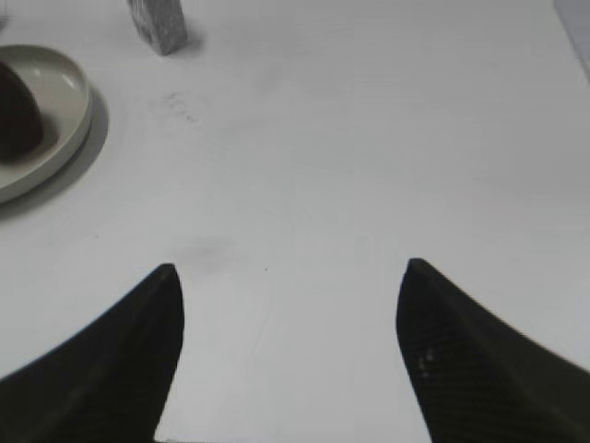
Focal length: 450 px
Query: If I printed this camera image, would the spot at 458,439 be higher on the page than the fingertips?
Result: No
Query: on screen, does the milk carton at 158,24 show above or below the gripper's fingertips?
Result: Above
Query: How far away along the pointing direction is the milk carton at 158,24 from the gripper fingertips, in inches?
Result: 15.6 in
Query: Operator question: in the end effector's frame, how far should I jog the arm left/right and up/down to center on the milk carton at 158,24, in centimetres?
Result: Left: 12.8 cm and up: 4.9 cm
